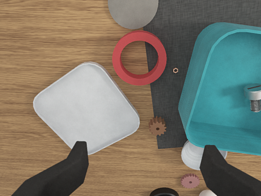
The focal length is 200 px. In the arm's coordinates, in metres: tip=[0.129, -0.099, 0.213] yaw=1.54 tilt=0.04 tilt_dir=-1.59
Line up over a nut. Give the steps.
Nut: at (175, 68)
Where the gripper would land: (144, 54)
Offset right in the image: about 0.067 m
Offset up in the image: about -0.024 m
Image right, in the arm's axes = (cos(yaw), sin(yaw)) = (cos(1.54), sin(1.54)) = (0.031, 1.000)
Image up, in the arm's axes = (-sin(yaw), cos(yaw)) = (-1.000, 0.031)
Move = offset right * image right + offset up * image up = 0.067 * (0.031, 1.000) + (-0.024) * (-1.000, 0.031) = (0.026, 0.066) m
New position = tip + move = (0.129, -0.099) + (0.026, 0.066) = (0.155, -0.033) m
Length of the move = sqrt(0.026^2 + 0.066^2) = 0.071 m
Lined up before the move (within 0.02 m)? 0.071 >= 0.02, so no
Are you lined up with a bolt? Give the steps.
Bolt: at (253, 96)
Where the gripper would land: (144, 54)
Offset right in the image: about 0.219 m
Offset up in the image: about -0.064 m
Image right, in the arm's axes = (cos(yaw), sin(yaw)) = (cos(1.54), sin(1.54)) = (0.031, 1.000)
Image up, in the arm's axes = (-sin(yaw), cos(yaw)) = (-1.000, 0.031)
Move = offset right * image right + offset up * image up = 0.219 * (0.031, 1.000) + (-0.064) * (-1.000, 0.031) = (0.071, 0.217) m
New position = tip + move = (0.129, -0.099) + (0.071, 0.217) = (0.200, 0.118) m
Length of the move = sqrt(0.071^2 + 0.217^2) = 0.228 m
Lined up (within 0.02 m)? 0.228 >= 0.02, so no
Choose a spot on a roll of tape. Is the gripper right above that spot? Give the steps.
Roll of tape: at (147, 76)
Where the gripper would land: (144, 54)
Offset right in the image: about 0.009 m
Offset up in the image: about -0.039 m
Image right, in the arm's axes = (cos(yaw), sin(yaw)) = (cos(1.54), sin(1.54)) = (0.031, 1.000)
Image up, in the arm's axes = (-sin(yaw), cos(yaw)) = (-1.000, 0.031)
Move = offset right * image right + offset up * image up = 0.009 * (0.031, 1.000) + (-0.039) * (-1.000, 0.031) = (0.039, 0.008) m
New position = tip + move = (0.129, -0.099) + (0.039, 0.008) = (0.168, -0.091) m
Length of the move = sqrt(0.039^2 + 0.008^2) = 0.040 m
Lined up (within 0.02 m)? 0.040 >= 0.02, so no
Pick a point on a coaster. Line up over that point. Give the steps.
Coaster: at (133, 12)
Where the gripper would land: (144, 54)
Offset right in the image: about -0.023 m
Offset up in the image: about 0.079 m
Image right, in the arm's axes = (cos(yaw), sin(yaw)) = (cos(1.54), sin(1.54)) = (0.031, 1.000)
Image up, in the arm's axes = (-sin(yaw), cos(yaw)) = (-1.000, 0.031)
Move = offset right * image right + offset up * image up = -0.023 * (0.031, 1.000) + 0.079 * (-1.000, 0.031) = (-0.080, -0.021) m
New position = tip + move = (0.129, -0.099) + (-0.080, -0.021) = (0.049, -0.120) m
Length of the move = sqrt((-0.080)^2 + (-0.021)^2) = 0.083 m
Lined up before the move (within 0.02 m)? 0.083 >= 0.02, so no
